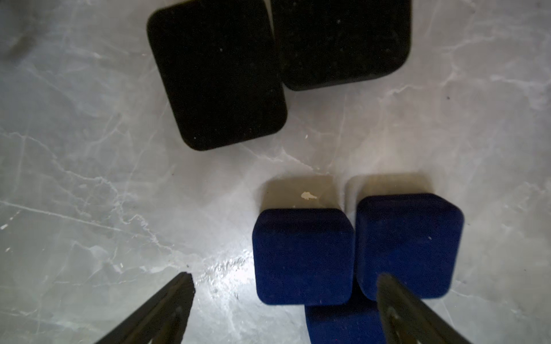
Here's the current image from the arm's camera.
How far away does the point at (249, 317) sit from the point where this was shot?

~0.150 meters

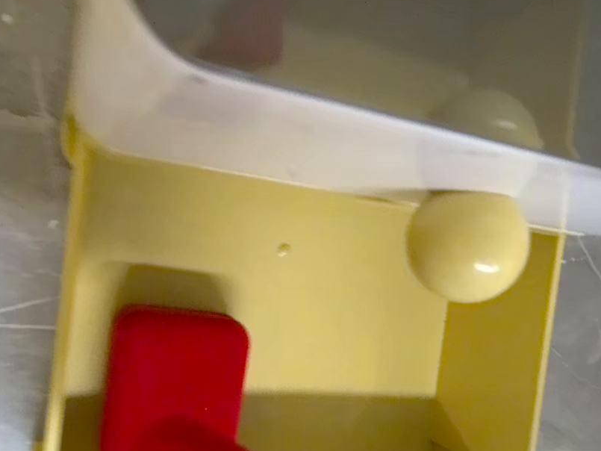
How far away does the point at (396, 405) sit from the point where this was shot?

~0.259 meters

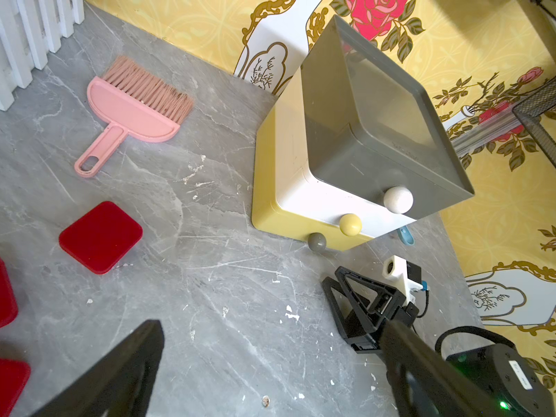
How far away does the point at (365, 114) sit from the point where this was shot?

~0.230 meters

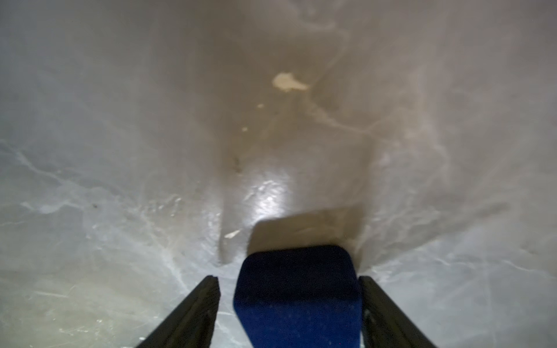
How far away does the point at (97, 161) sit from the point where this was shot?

~0.077 meters

